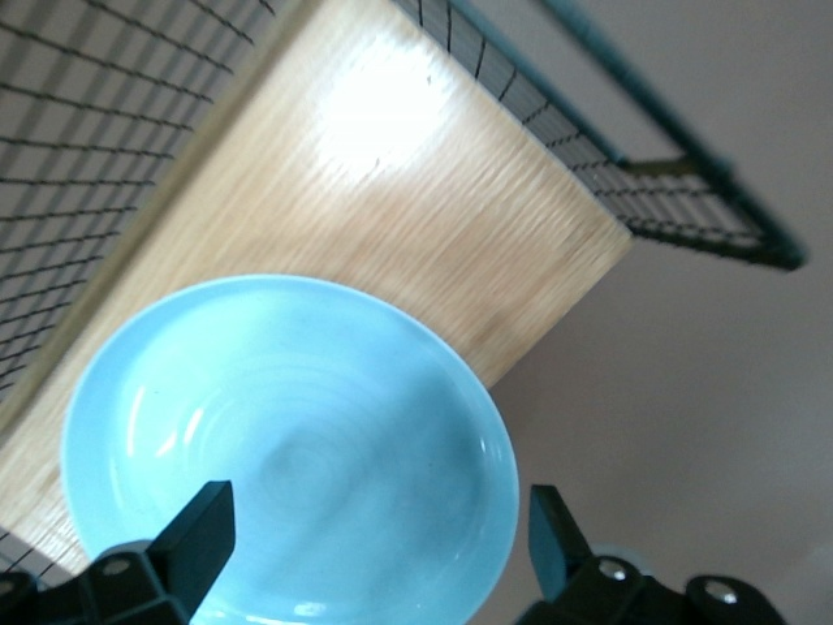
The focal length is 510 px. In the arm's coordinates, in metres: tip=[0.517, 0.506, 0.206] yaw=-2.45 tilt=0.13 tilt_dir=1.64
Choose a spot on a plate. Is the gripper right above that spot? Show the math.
Plate: at (357, 439)
Going straight down, the gripper lands at: (399, 439)
Offset right in the image: about -0.018 m
Offset up in the image: about 0.000 m
Image right, in the arm's axes = (cos(yaw), sin(yaw)) = (cos(-2.45), sin(-2.45)) = (-0.770, -0.638)
Image up, in the arm's axes = (-sin(yaw), cos(yaw)) = (0.638, -0.770)
Move = offset right * image right + offset up * image up = -0.018 * (-0.770, -0.638) + 0.000 * (0.638, -0.770) = (0.014, 0.011) m
Goal = tip + move = (0.517, 0.506) + (0.014, 0.011) = (0.531, 0.517) m
Distance to move = sqrt(0.014^2 + 0.011^2) = 0.018 m
Lined up (within 0.02 m)? 0.018 < 0.02, so yes
